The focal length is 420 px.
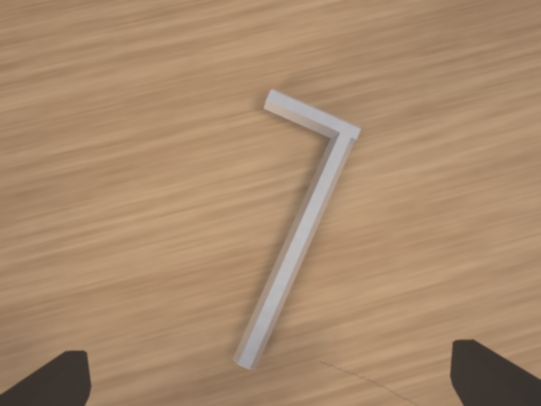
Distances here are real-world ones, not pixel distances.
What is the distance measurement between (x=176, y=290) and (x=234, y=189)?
39 millimetres

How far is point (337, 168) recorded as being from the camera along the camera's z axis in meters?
0.14

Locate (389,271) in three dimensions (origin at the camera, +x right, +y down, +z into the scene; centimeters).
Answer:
(4.0, 2.3, 14.2)

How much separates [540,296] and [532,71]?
8.1 centimetres

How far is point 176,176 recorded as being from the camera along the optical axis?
0.475 feet

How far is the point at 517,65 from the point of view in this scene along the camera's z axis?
0.15 metres

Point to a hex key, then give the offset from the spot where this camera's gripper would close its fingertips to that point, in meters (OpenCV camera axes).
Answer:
(302, 221), offset (0.010, -0.033, 0.035)

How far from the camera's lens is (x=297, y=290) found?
14.0 cm

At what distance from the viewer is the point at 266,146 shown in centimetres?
14.7

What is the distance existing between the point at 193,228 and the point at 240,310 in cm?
3.1

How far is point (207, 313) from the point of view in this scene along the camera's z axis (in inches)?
5.44

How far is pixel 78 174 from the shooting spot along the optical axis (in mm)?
144

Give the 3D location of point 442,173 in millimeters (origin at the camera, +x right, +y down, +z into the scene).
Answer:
(60, -10, 148)

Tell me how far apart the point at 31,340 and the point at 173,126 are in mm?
84

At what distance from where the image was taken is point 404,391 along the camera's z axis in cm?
13.7
